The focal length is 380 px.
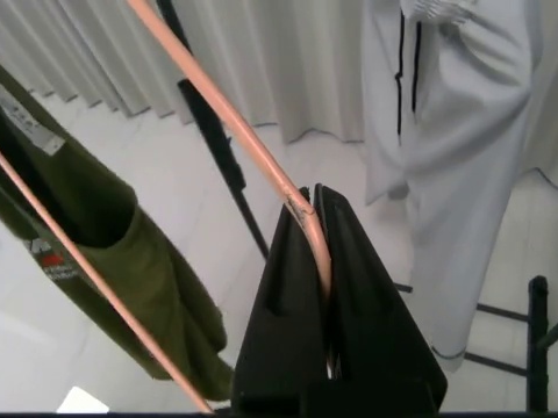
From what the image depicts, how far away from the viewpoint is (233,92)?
1.611m

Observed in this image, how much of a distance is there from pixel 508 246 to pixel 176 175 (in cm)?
128.0

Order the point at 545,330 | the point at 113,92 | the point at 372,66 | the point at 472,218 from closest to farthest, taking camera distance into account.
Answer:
the point at 472,218
the point at 372,66
the point at 545,330
the point at 113,92

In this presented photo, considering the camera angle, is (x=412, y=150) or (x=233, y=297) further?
(x=233, y=297)

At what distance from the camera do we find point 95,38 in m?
1.634

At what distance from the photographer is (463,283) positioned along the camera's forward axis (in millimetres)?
508

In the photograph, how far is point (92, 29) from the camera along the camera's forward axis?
1599 millimetres

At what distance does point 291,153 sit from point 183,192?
479 millimetres

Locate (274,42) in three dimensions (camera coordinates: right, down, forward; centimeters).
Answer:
(-1.5, -57.2, 128.6)

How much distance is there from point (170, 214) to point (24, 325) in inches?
24.92

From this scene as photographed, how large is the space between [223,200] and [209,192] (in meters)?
0.083

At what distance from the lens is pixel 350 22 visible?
3.728 ft

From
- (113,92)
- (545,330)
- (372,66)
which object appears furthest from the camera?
(113,92)

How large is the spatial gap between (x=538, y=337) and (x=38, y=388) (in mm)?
1439

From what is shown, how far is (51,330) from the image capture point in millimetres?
1278

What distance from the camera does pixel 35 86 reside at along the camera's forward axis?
2.237m

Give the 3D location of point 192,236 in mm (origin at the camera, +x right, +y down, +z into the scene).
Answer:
(-326, 104, 1413)

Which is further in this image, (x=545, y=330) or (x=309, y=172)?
(x=309, y=172)

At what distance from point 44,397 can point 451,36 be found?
4.540 ft

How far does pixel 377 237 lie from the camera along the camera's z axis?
4.099ft

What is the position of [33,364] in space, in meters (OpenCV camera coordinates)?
(-0.799, 0.505, 1.204)

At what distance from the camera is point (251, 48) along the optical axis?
1.371 meters

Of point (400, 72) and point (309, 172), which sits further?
point (309, 172)
